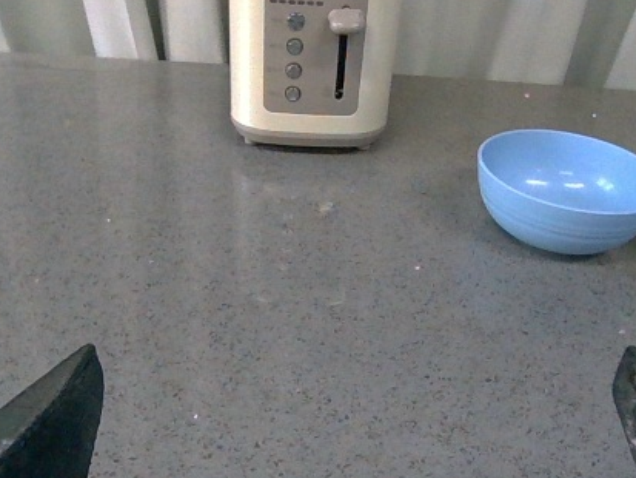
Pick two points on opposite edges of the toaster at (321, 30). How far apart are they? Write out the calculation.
Physical span: about 14.1 cm
Endpoints: (230, 27), (396, 33)
Apparent span = sqrt((396 - 230)^2 + (33 - 27)^2) = 166 px
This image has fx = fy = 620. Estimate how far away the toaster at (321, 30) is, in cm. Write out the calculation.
Distance from the camera = focal length * physical span / apparent span = 620 * 14.1 / 166 = 52.7 cm
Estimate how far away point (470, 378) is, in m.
0.345
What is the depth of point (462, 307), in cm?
39.7
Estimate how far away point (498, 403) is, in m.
0.330
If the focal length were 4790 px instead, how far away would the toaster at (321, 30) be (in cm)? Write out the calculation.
Distance from the camera = focal length * physical span / apparent span = 4790 * 14.1 / 166 = 406.9 cm
